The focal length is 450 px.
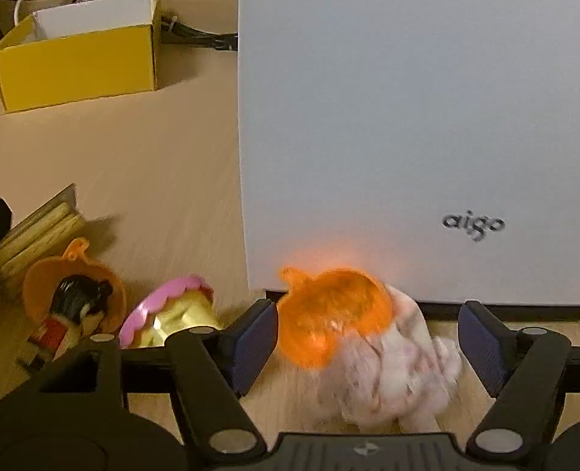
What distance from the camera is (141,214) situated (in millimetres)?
309

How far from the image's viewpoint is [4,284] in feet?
0.737

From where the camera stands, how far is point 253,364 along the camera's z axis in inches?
4.21

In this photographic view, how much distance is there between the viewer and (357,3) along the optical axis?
5.42 inches

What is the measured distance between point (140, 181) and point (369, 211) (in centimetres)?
21.3

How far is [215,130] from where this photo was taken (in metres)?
0.402

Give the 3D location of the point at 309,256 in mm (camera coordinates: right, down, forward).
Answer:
(9, 10, 216)

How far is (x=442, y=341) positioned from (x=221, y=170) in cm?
21.7

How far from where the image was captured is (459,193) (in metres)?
0.184

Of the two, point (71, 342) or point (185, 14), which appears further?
point (185, 14)

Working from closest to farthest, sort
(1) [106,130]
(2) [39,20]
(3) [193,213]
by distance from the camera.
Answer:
(3) [193,213], (1) [106,130], (2) [39,20]

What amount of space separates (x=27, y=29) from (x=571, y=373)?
642 mm

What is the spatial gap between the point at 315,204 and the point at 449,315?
10.7cm

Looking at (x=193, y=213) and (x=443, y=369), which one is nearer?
(x=443, y=369)

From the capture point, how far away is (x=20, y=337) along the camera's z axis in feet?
0.738

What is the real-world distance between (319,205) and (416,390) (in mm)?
89

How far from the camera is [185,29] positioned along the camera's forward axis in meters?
0.562

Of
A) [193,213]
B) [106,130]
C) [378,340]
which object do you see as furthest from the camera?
[106,130]

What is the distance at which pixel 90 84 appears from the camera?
1.428ft

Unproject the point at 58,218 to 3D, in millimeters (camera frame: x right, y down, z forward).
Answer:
(-142, -8, 250)

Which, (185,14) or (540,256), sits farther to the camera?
(185,14)

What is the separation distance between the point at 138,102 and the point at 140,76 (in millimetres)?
30

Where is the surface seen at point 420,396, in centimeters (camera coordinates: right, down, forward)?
(5.3, 6.9, 17.8)
